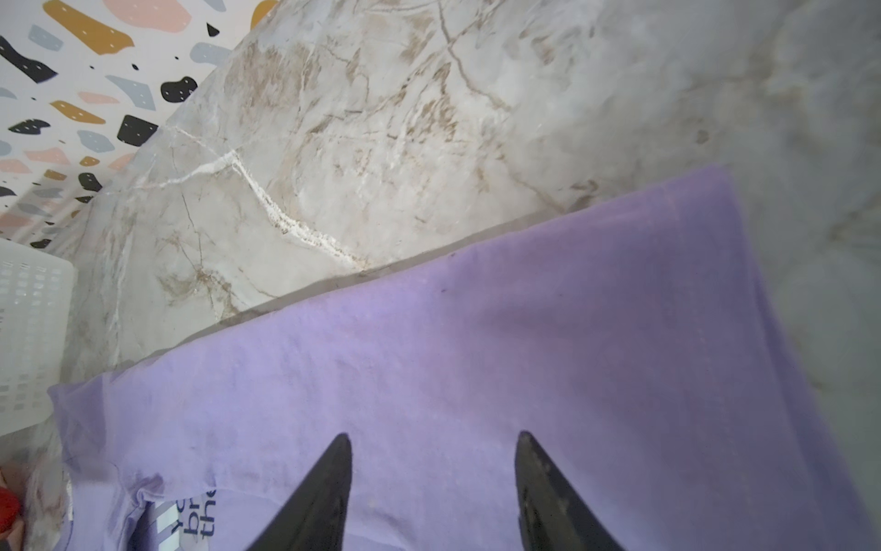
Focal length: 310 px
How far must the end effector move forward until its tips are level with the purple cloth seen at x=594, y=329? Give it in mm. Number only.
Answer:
32
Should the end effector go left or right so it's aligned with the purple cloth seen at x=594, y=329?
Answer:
right
